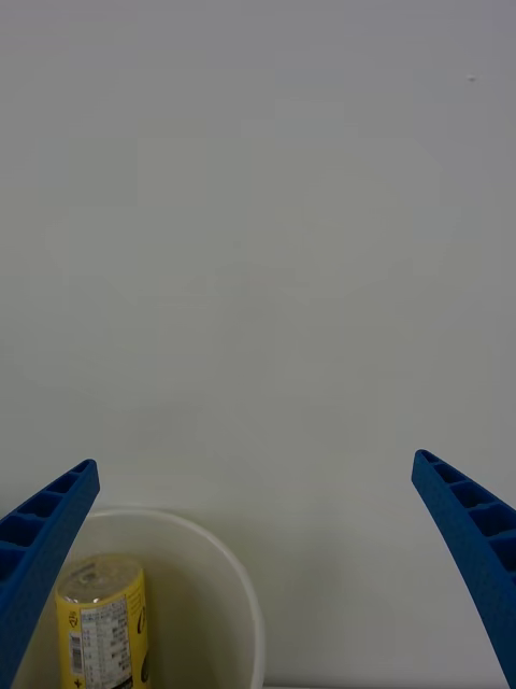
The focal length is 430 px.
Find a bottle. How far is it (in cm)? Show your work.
Location: (101, 630)
Endpoints: (57, 624), (147, 619)
Size in the image = √((147 − 57)² + (624 − 619)²) = 90 px
True size ≈ 6.5 cm
Depth = focal length × true size / size in the image = 430 × 6.5 / 90 = 31.1 cm
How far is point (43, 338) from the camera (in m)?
0.292
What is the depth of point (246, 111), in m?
0.254
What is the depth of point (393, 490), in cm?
34.3
